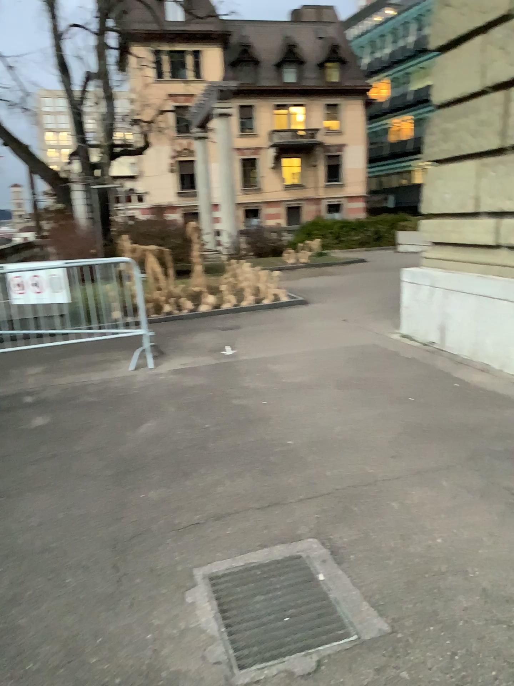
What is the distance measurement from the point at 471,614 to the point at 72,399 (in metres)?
3.76

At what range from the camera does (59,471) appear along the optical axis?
137 inches

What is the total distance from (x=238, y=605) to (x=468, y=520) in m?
1.12

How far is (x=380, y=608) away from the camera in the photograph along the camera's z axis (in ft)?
6.80

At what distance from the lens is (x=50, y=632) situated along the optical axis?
2.10m

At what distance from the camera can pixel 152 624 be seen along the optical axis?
6.88ft

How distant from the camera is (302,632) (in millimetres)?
1999

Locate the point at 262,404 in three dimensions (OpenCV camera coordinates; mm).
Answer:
(50, 534, 4391)

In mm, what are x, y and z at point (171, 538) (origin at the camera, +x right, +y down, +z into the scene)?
(-393, 944, 2643)

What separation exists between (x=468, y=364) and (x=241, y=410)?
204 cm

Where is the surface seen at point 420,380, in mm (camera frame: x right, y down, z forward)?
(1328, 364, 4590)

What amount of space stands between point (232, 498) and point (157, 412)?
5.23ft

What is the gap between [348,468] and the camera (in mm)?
3191

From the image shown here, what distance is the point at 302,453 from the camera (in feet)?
11.4

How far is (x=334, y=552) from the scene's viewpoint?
7.98 feet

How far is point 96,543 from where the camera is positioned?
2.66 m

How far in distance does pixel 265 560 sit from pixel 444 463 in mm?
1250

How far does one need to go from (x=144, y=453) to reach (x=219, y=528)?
1.12 m
